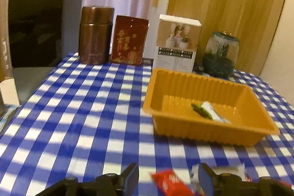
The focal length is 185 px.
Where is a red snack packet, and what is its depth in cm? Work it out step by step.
Position in the image: (173, 186)
Endpoints: (163, 194), (180, 178)
Apparent span = √((180 − 163)² + (194 − 178)²) = 23 px
True span ≈ 3.2 cm
Distance from the camera = focal length × true span ÷ apparent span = 185 × 3.2 ÷ 23 = 25.7 cm
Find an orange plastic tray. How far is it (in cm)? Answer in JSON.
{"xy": [211, 135], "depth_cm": 34.8}
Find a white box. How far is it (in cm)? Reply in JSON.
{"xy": [178, 43], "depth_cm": 54.3}
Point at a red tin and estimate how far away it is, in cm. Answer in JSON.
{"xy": [128, 40], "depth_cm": 54.8}
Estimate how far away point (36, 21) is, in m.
0.56
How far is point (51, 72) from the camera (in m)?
0.47
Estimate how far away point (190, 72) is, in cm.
60.7
